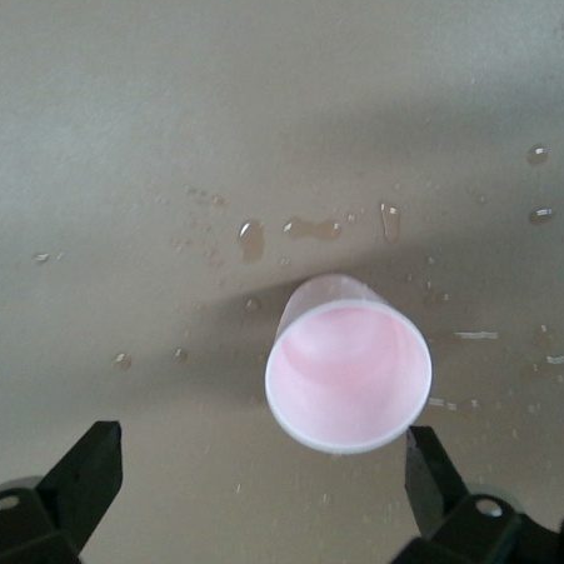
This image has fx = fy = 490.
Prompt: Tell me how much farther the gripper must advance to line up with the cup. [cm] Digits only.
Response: 12.9

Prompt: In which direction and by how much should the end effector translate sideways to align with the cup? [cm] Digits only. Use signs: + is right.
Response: 4.2

